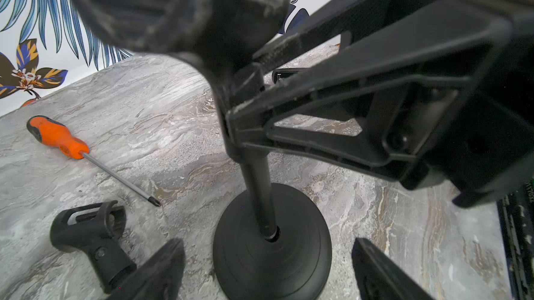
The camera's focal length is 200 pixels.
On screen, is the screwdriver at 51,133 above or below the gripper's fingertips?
above
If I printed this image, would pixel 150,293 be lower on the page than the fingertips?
yes
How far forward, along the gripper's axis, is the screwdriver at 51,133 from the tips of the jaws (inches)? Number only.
7.2
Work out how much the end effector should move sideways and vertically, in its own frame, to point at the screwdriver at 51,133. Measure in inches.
11.7 to the left; 1.3 down
